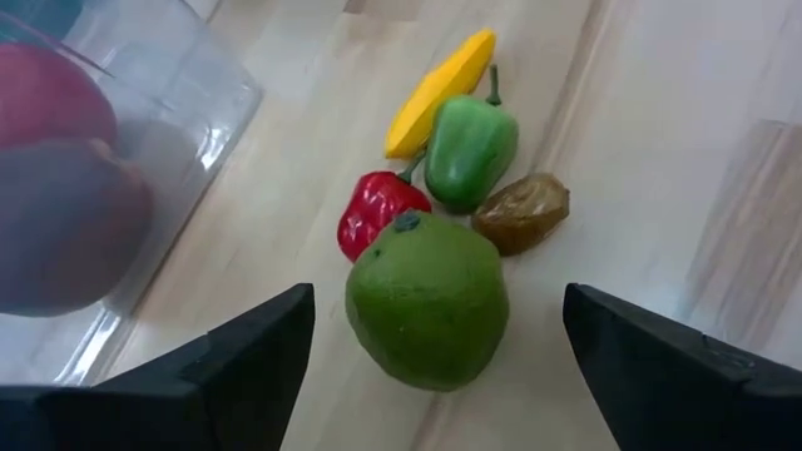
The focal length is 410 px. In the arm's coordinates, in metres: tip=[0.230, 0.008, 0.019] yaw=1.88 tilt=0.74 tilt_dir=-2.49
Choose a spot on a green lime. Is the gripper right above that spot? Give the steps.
Green lime: at (427, 301)
Where the gripper would land: (442, 299)
Offset right in the picture ~ -0.001 m
Offset up in the picture ~ -0.002 m
Picture right, in the arm's axes = (cos(yaw), sin(yaw)) = (cos(1.88), sin(1.88)) = (-0.304, 0.953)
Picture up, in the arm's axes = (-sin(yaw), cos(yaw)) = (-0.953, -0.304)
Move = offset right * picture right + offset up * picture up = -0.001 * (-0.304, 0.953) + (-0.002) * (-0.953, -0.304) = (0.002, 0.000) m
New position = tip + move = (0.230, 0.008) + (0.002, 0.000) = (0.232, 0.008) m
Distance to move = sqrt(0.002**2 + 0.000**2) = 0.002 m
Lined up (within 0.02 m)? 0.002 < 0.02, so yes
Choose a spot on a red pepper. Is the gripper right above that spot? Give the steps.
Red pepper: at (375, 209)
Where the gripper would land: (442, 299)
Offset right in the picture ~ -0.024 m
Offset up in the picture ~ 0.034 m
Picture right, in the arm's axes = (cos(yaw), sin(yaw)) = (cos(1.88), sin(1.88)) = (-0.304, 0.953)
Picture up, in the arm's axes = (-sin(yaw), cos(yaw)) = (-0.953, -0.304)
Move = offset right * picture right + offset up * picture up = -0.024 * (-0.304, 0.953) + 0.034 * (-0.953, -0.304) = (-0.025, -0.033) m
New position = tip + move = (0.230, 0.008) + (-0.025, -0.033) = (0.205, -0.025) m
Distance to move = sqrt((-0.025)**2 + (-0.033)**2) = 0.041 m
Lined up (within 0.02 m)? 0.041 >= 0.02, so no
